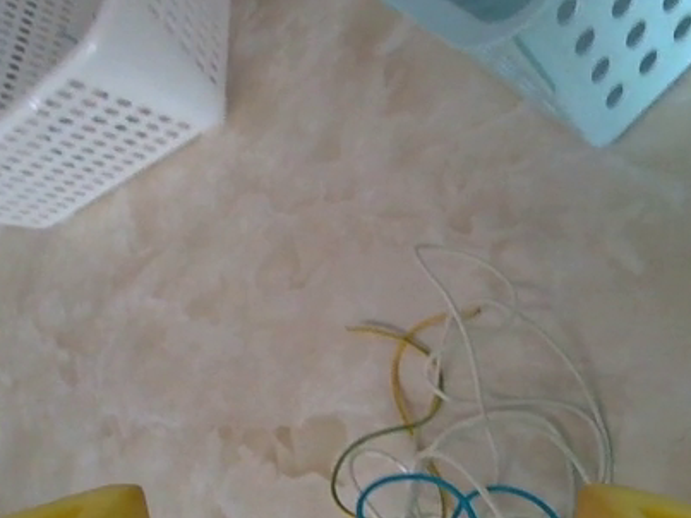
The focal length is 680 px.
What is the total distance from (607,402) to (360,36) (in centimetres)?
23.3

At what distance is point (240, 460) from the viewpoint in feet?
0.979

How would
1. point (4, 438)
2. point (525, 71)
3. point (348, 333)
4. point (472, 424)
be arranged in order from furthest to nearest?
1. point (4, 438)
2. point (348, 333)
3. point (472, 424)
4. point (525, 71)

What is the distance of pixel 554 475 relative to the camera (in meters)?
0.212

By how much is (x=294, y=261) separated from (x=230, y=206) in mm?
69

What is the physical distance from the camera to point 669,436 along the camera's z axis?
19.6 centimetres

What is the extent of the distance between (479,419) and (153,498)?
0.177m

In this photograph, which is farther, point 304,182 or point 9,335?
point 9,335

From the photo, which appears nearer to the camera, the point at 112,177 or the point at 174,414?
the point at 174,414

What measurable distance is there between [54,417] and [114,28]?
0.766 ft

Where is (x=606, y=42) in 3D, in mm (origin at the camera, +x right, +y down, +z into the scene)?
(79, -65, 201)

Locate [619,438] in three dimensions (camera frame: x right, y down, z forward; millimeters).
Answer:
(84, 55, 204)

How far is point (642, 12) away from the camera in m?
0.200

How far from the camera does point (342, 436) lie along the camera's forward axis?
0.884 ft

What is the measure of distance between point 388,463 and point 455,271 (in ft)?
0.255

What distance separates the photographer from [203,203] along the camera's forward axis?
0.392 m

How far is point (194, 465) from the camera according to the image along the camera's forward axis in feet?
1.038

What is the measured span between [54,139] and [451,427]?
267mm

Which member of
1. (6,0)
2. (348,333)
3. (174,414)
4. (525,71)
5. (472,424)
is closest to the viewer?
(525,71)

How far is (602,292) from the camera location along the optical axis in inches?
8.84

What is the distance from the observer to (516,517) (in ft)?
0.704

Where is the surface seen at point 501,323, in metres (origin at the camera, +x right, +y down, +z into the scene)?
(0.057, 0.023, 0.244)

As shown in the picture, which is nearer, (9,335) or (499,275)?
(499,275)
